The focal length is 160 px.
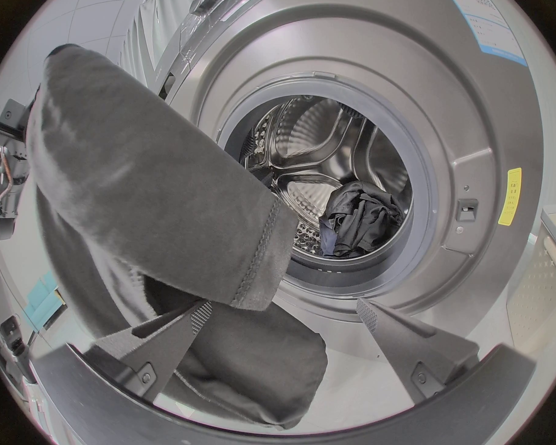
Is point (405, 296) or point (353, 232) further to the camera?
point (353, 232)

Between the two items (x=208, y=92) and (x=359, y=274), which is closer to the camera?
(x=208, y=92)

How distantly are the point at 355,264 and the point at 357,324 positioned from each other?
119 millimetres

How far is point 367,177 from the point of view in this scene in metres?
0.360

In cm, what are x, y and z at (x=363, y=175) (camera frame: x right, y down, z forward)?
(21.7, -11.9, 36.3)

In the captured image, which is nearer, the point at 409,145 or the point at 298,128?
the point at 409,145

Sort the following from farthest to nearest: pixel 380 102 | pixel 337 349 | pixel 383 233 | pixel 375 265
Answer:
pixel 337 349
pixel 383 233
pixel 375 265
pixel 380 102

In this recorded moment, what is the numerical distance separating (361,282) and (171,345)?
237 millimetres

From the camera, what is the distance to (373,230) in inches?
10.63

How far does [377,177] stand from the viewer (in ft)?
1.152

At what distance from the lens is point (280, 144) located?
488 millimetres

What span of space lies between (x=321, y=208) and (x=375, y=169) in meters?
0.213

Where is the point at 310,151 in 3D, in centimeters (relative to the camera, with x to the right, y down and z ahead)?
(9.5, -20.7, 43.0)

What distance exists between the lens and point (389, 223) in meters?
0.280

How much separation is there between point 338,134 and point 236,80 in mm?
297

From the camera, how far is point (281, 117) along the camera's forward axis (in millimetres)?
429

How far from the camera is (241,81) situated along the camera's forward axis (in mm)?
148

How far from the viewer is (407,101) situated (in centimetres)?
8.3

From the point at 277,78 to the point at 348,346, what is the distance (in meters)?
0.540

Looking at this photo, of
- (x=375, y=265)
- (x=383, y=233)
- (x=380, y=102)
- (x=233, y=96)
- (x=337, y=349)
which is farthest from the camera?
(x=337, y=349)

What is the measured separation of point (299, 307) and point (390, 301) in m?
0.197

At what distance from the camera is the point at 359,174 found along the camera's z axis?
0.367 metres

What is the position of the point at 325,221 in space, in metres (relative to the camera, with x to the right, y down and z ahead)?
(0.138, -0.003, 0.447)
